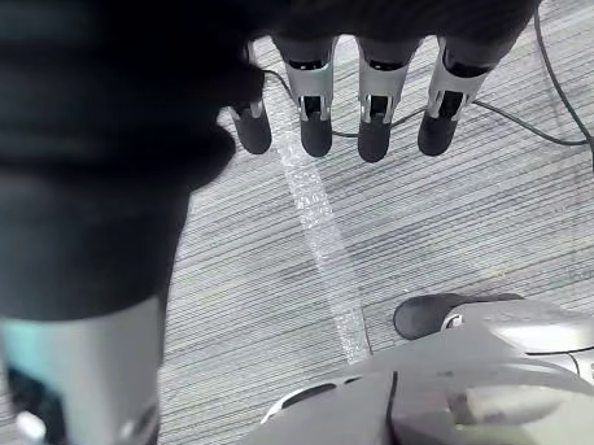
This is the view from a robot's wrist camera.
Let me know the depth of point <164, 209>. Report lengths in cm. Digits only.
6.3

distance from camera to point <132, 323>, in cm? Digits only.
6.7

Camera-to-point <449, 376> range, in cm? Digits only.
14.9

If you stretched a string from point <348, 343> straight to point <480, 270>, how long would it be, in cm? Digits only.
22.9

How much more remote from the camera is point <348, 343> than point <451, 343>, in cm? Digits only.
37.5

